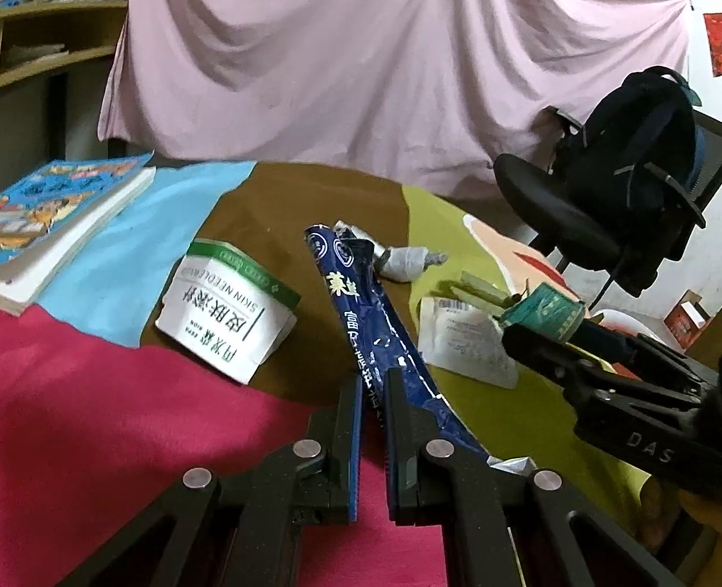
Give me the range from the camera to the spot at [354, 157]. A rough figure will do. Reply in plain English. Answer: The depth is 40in.
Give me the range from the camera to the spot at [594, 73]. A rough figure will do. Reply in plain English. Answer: The depth is 33in.
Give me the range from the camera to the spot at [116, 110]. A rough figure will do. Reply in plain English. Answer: The depth is 28in.
